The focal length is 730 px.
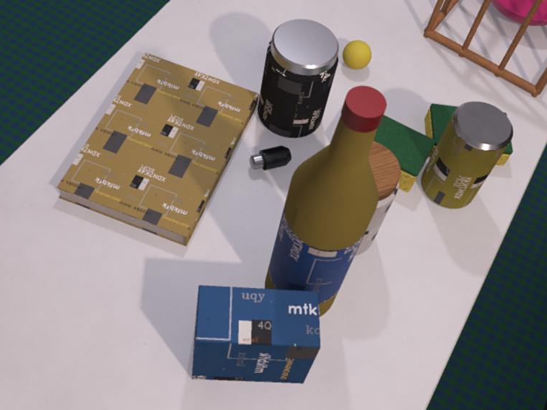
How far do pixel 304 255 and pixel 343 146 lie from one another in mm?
133

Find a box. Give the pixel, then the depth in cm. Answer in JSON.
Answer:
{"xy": [255, 334], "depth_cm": 63.6}

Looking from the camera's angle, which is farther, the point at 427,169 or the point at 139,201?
the point at 427,169

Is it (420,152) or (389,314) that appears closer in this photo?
(389,314)

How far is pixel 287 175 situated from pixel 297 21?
0.570 feet

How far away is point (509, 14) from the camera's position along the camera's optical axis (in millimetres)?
1009

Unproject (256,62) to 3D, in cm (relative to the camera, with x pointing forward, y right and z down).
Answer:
(94.1, -2.2, -18.3)

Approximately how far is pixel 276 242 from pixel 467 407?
43.68 inches

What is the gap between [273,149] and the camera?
838 millimetres

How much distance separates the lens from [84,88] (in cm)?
88.2

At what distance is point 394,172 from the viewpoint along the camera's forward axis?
2.349ft

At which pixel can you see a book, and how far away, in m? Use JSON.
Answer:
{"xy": [160, 149], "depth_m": 0.823}

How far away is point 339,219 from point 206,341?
0.157 metres

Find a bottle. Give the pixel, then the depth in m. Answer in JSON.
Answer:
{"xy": [329, 205], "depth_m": 0.586}

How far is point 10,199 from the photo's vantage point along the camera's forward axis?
0.787 m

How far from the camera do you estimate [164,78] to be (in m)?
0.880

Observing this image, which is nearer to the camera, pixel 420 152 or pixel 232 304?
pixel 232 304

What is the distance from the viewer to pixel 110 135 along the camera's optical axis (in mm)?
824

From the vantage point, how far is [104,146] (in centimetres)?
81.5

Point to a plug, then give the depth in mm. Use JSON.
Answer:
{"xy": [270, 158], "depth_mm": 833}

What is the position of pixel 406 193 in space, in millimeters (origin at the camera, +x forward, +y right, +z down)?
(859, 156, -14)
